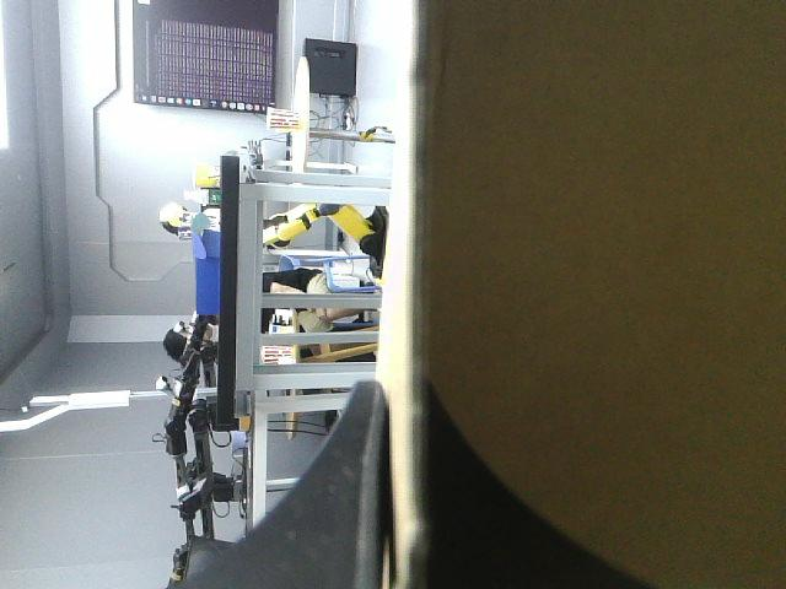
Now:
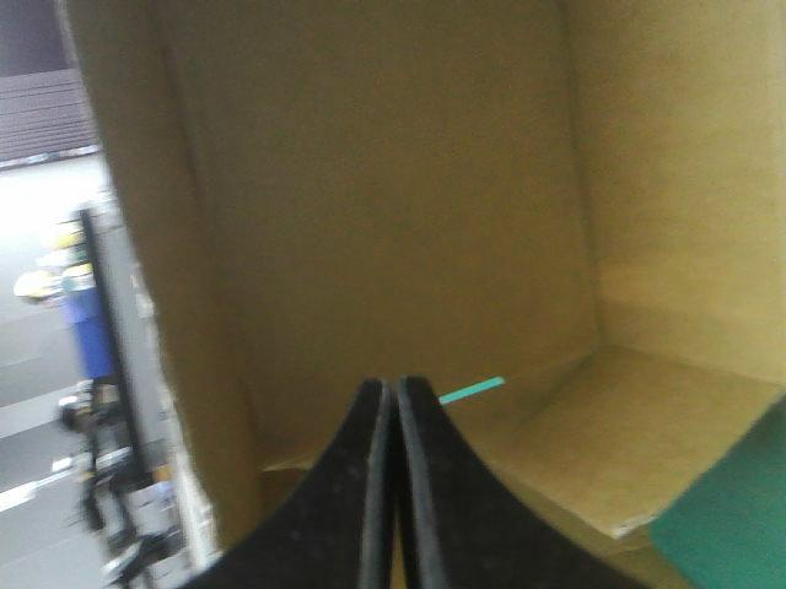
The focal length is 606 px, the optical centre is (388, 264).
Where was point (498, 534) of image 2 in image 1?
on the gripper
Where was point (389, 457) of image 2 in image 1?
on the gripper
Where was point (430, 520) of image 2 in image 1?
on the gripper
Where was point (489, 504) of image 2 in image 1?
on the gripper
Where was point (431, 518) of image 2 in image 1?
on the gripper
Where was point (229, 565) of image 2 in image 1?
on the gripper
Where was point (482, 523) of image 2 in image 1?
on the gripper
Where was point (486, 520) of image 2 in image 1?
on the gripper
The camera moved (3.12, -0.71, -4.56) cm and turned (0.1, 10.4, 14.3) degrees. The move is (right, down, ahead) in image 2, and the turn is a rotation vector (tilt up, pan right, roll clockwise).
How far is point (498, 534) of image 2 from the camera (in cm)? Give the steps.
In image 1: it moves with the camera, so can't triangulate
Estimated depth ≈ 6.8 cm
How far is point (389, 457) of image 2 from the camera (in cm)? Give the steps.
In image 1: it moves with the camera, so can't triangulate
Estimated depth ≈ 9.6 cm
